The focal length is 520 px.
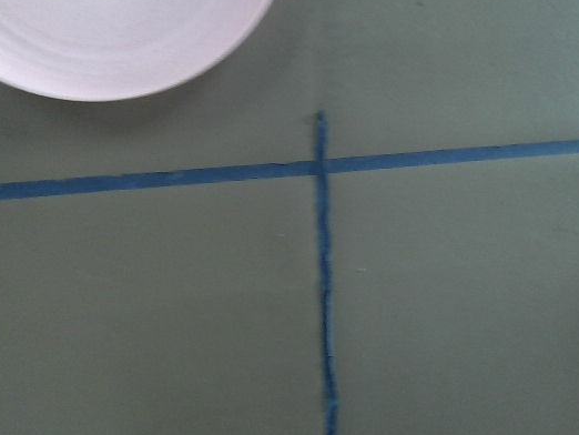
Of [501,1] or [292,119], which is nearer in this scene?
[292,119]

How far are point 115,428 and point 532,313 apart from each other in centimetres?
30.9

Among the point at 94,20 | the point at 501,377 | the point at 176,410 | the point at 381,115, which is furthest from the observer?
the point at 501,377

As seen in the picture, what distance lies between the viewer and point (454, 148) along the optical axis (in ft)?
1.235

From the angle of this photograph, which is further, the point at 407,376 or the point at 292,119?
the point at 407,376

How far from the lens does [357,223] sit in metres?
0.360

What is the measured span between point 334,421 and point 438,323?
10.2cm

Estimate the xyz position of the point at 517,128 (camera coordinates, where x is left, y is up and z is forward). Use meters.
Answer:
(-0.169, 0.066, 0.388)

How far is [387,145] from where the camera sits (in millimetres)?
364

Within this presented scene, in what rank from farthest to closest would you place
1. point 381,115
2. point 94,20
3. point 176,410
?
point 381,115
point 176,410
point 94,20

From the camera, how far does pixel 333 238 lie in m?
0.356

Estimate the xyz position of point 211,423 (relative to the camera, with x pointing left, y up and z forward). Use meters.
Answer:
(0.052, -0.136, 0.339)

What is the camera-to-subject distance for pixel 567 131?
398 mm

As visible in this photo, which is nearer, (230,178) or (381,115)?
(230,178)

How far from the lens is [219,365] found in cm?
33.9

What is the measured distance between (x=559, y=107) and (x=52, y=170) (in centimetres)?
36.4

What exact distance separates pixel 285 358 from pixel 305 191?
11.4 cm

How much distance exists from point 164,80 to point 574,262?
13.01 inches

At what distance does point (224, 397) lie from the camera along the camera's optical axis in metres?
0.340

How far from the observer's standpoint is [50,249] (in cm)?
31.3

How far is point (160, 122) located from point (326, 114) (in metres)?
0.111

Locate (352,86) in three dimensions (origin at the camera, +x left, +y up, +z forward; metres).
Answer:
(-0.043, 0.090, 0.356)

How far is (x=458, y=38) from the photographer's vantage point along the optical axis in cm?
37.5
